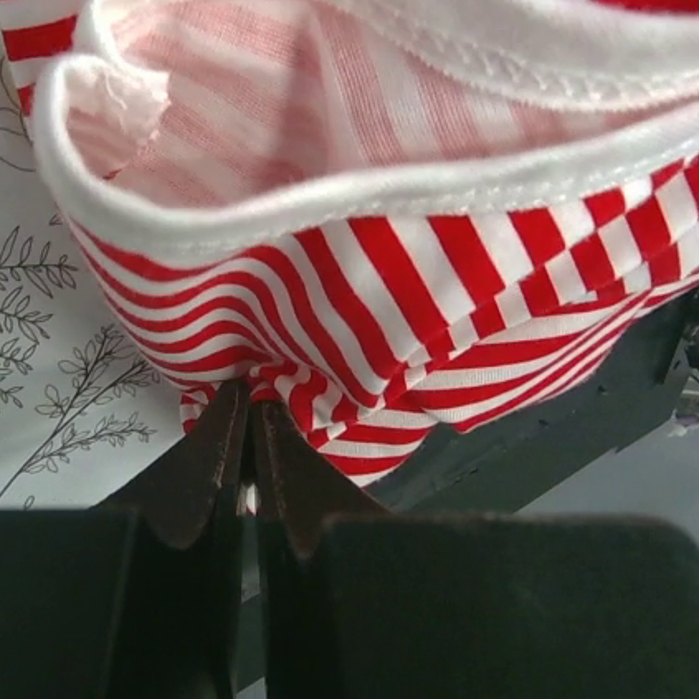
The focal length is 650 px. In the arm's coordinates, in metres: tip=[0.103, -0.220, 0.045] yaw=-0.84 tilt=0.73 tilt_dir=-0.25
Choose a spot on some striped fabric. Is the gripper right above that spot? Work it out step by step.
Striped fabric: pixel (433, 298)
Going straight down, the gripper lands at: (187, 348)
Error right in the picture ≈ 0.003 m
Error up in the picture ≈ 0.043 m
Picture right, in the arm's axes = (cos(yaw), sin(yaw)) = (cos(-0.84), sin(-0.84)) = (0.667, -0.745)
Picture up, in the arm's axes = (-sin(yaw), cos(yaw)) = (0.745, 0.667)
Move = error right × picture right + error up × picture up = 0.003 × (0.667, -0.745) + 0.043 × (0.745, 0.667) = (0.034, 0.026) m
New position = tip + move = (0.103, -0.220) + (0.034, 0.026) = (0.137, -0.194) m
Distance to move = √(0.034² + 0.026²) = 0.043 m
Lined up (within 0.02 m)? 0.043 ≥ 0.02, so no
